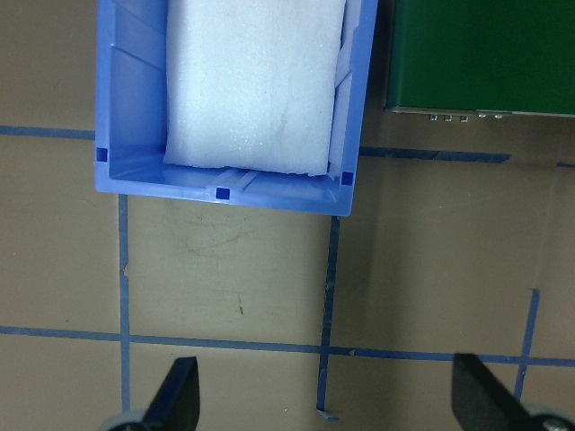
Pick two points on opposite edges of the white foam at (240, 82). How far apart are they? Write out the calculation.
True size: about 16.3 cm
Edge pixels: (167, 79), (334, 87)
Size in the image = sqrt((334 - 167)^2 + (87 - 79)^2) = 167 px
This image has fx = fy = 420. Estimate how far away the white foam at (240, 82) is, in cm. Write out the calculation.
Depth = focal length * true size / size in the image = 420 * 16.3 / 167 = 41.0 cm
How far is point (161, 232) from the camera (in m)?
0.470
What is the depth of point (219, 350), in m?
0.497
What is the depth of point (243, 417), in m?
0.513
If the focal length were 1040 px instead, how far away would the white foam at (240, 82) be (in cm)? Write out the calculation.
Depth = focal length * true size / size in the image = 1040 * 16.3 / 167 = 101.5 cm
